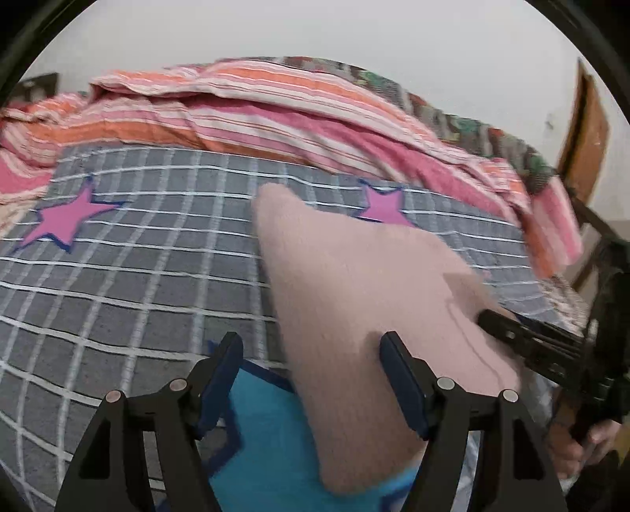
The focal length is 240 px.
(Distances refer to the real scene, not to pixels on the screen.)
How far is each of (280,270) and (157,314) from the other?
0.313 feet

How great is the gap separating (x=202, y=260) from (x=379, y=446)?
19.2 centimetres

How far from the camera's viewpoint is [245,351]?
14.1 cm

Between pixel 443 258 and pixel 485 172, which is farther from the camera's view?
pixel 485 172

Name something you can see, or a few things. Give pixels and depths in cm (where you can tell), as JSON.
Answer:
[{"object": "bed", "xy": [130, 299], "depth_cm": 14.1}, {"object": "plain pale wall", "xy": [315, 31]}]

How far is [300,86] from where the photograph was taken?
307 mm

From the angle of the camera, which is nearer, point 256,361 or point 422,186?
point 256,361

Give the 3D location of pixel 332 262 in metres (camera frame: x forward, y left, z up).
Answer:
(0.183, -0.016, 0.009)

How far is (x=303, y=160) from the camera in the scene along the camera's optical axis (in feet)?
1.156

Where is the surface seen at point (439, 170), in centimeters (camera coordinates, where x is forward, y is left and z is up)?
(38.6, -24.3, 19.9)

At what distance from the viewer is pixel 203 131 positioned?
0.977 feet

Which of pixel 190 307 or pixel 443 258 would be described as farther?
pixel 443 258

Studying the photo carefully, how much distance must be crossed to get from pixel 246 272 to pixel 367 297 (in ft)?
0.348

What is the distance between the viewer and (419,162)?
0.372 m

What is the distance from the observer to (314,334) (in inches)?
5.26

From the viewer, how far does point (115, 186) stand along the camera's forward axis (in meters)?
0.244

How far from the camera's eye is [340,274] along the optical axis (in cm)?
17.1

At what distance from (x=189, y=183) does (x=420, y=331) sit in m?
0.312
